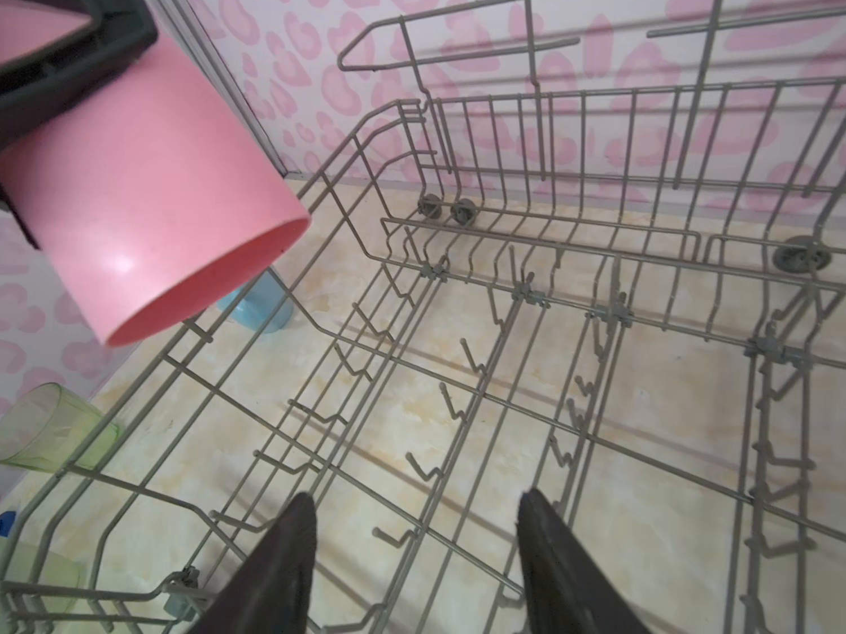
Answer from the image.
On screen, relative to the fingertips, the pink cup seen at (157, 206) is higher.
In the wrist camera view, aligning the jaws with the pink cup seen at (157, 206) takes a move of 7.3 cm left and 6.0 cm up.
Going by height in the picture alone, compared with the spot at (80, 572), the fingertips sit higher.
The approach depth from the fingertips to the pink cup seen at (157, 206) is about 5.0 cm.
